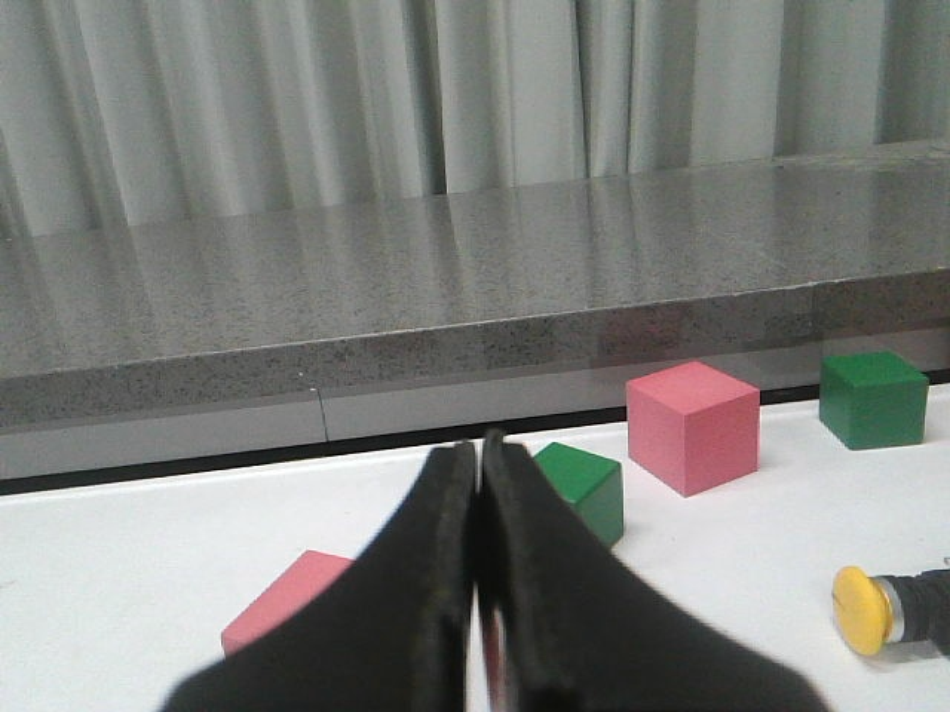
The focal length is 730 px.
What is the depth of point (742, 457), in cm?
47.5
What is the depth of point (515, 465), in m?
0.111
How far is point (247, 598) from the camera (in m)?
0.421
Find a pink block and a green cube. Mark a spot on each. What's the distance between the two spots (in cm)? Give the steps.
Pink block: at (690, 414), depth ≈ 44.9 cm
Green cube: at (872, 401), depth ≈ 48.3 cm
Offset in the image plane ≈ 12.9 cm
Depth offset = 48.3 - 44.9 = 3.4 cm
Straight-line distance = √(offset in the image plane² + depth offset²) = √(12.9² + 3.4²) = 13.3 cm
